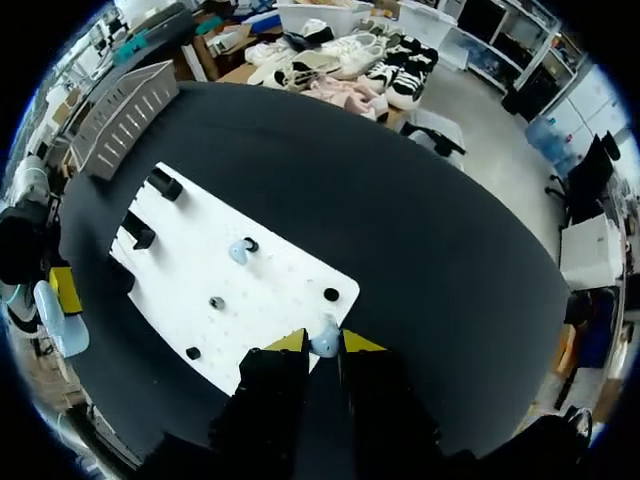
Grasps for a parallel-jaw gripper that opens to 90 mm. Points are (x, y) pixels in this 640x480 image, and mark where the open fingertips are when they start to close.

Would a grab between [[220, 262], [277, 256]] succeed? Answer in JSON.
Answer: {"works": true}

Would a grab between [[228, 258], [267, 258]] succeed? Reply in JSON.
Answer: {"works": true}

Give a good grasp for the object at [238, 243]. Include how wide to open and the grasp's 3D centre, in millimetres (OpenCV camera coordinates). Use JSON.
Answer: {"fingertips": [[217, 262], [281, 253]], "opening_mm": 60, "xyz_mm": [-64, 6, 168]}

